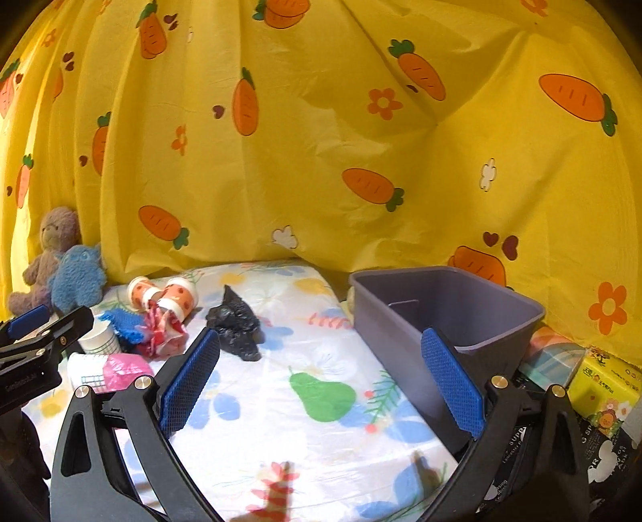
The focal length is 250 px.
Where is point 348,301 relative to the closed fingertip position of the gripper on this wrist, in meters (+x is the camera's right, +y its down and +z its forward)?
(0.065, 0.050, 0.418)

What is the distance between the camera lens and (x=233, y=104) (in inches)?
16.19

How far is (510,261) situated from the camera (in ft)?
1.299

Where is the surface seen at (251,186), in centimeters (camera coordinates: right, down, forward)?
(-14.0, -15.7, 48.3)

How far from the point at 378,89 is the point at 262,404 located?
64.0cm

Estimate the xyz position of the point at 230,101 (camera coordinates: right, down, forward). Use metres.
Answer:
(-0.182, -0.331, 0.408)

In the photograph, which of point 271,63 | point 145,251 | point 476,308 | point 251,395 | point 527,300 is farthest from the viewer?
point 145,251

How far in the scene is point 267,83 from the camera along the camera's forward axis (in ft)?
1.563

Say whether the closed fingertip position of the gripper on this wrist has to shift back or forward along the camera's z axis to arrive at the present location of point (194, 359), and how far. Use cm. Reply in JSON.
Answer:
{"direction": "back", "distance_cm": 4.8}

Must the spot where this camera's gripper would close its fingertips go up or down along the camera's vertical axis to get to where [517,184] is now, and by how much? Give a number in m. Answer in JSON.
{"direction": "up", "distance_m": 0.180}

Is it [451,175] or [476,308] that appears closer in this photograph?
[476,308]

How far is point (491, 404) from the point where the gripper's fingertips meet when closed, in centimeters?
9.2

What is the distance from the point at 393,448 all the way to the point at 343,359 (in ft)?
0.460

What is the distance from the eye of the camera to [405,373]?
0.229 m

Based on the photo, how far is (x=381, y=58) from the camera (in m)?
0.417

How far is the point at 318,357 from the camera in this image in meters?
0.302

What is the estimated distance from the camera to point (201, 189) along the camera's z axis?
0.509 metres

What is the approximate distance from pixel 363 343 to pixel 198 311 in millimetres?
310

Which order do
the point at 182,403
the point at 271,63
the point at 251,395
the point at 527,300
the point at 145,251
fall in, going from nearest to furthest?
the point at 182,403, the point at 251,395, the point at 527,300, the point at 271,63, the point at 145,251

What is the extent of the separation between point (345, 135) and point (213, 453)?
65.0 centimetres

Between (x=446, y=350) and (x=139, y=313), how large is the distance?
0.535 meters

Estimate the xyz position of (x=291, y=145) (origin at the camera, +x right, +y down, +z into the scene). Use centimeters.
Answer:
(-6.6, -28.2, 54.6)

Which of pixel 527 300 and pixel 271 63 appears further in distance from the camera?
pixel 271 63

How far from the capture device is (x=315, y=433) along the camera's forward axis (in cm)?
19.1

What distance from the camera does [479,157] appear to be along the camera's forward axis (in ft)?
1.359

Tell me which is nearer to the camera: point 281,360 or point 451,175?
point 281,360

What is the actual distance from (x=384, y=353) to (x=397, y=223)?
0.438m
